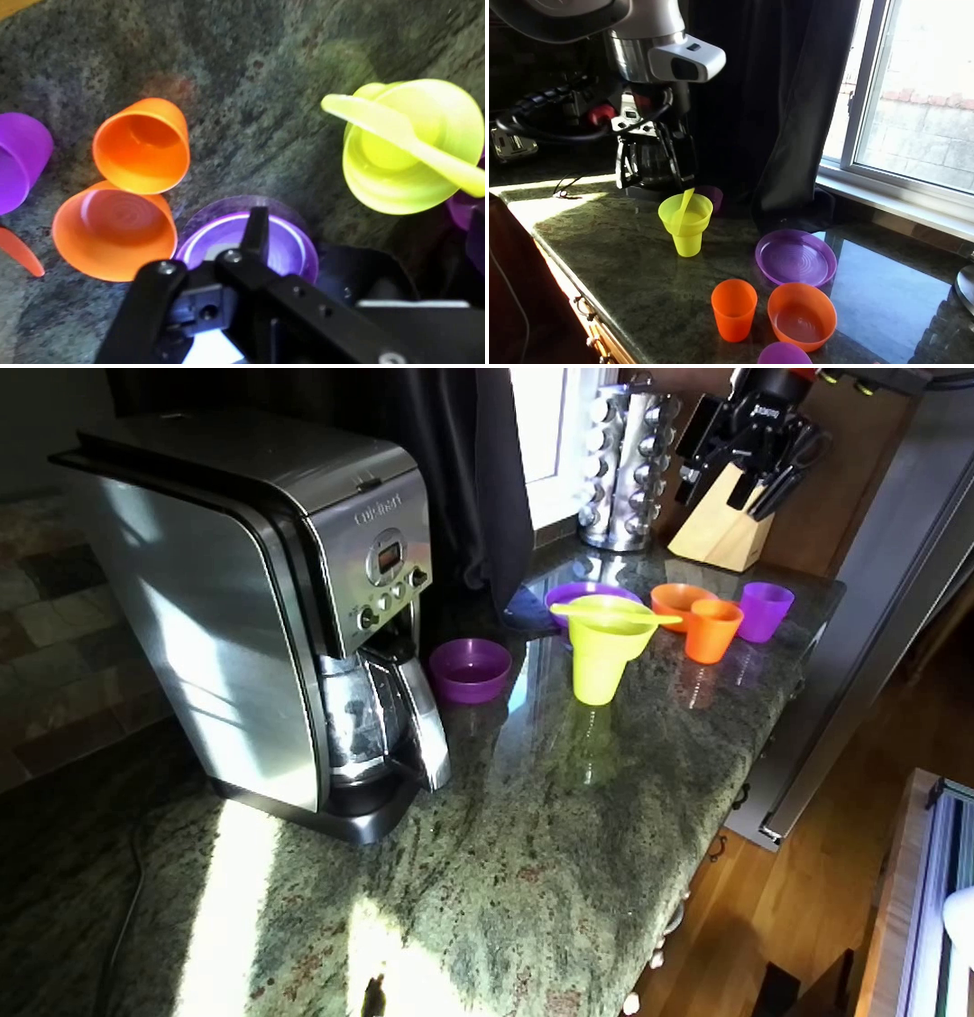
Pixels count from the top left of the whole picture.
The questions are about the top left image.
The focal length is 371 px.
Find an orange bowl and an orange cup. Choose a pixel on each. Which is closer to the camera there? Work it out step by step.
Orange bowl: at (115, 242), depth ~ 43.9 cm
Orange cup: at (146, 143), depth ~ 38.9 cm
Depths: 38.9 < 43.9
Answer: orange cup
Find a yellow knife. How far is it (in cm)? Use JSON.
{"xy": [412, 139], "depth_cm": 29.1}
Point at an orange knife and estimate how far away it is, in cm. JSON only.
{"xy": [14, 247], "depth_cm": 42.2}
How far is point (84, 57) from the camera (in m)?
0.35
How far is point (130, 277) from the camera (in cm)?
41.6
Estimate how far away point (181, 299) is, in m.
0.10
